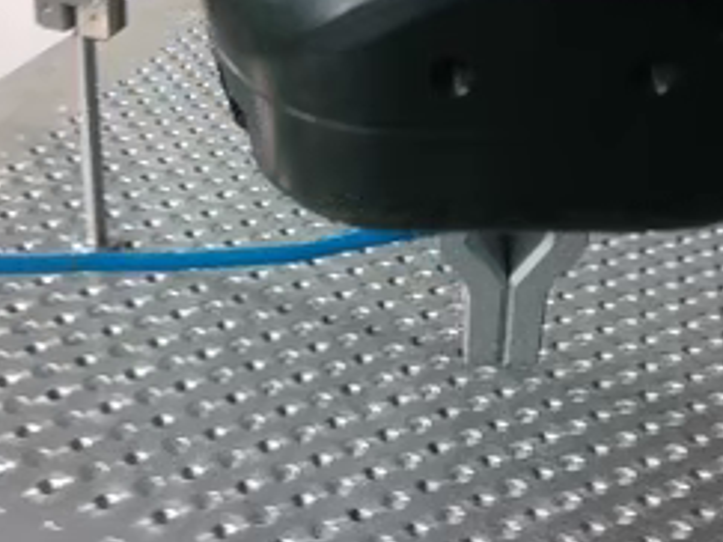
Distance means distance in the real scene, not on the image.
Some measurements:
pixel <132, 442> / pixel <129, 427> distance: 1 cm
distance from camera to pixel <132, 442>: 33 cm
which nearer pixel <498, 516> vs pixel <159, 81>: pixel <498, 516>
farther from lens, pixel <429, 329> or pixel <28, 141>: pixel <28, 141>
